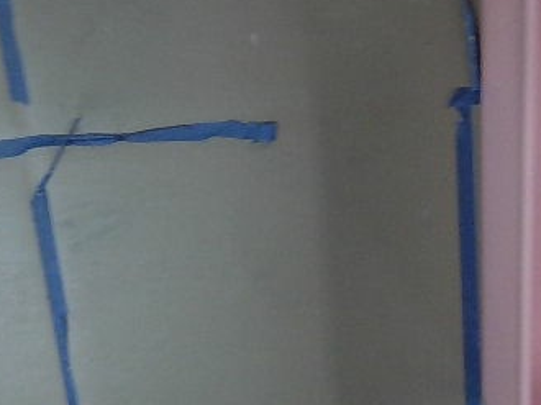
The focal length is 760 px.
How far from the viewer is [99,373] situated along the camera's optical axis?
457mm

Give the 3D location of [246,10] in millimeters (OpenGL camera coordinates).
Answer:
(-12, 101, -397)

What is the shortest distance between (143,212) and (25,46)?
4.29 inches

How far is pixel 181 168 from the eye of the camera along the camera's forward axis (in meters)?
0.421

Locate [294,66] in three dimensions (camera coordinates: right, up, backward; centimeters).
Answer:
(1.3, 7.3, -40.6)

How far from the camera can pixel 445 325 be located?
1.478 feet

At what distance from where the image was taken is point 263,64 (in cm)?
40.5

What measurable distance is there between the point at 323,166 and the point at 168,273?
10.8 centimetres

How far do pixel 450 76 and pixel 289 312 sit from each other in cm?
16.2

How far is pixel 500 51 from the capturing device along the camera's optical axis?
0.356 metres

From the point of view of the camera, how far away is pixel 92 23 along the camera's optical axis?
15.66 inches

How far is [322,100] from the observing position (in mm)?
411

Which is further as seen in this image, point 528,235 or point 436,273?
point 436,273

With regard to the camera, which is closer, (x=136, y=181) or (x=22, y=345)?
(x=136, y=181)

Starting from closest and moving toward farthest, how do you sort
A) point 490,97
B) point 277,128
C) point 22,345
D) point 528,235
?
point 528,235, point 490,97, point 277,128, point 22,345

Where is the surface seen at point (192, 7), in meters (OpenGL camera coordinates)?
(-0.041, 0.102, -0.396)

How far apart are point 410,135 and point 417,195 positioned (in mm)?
35

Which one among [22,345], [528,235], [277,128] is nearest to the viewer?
[528,235]

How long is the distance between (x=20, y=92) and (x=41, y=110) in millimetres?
14

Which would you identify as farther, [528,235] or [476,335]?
[476,335]

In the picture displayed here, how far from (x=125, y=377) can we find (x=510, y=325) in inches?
8.89

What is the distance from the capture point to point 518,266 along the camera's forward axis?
1.117 feet

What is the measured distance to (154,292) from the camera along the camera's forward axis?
44.3cm
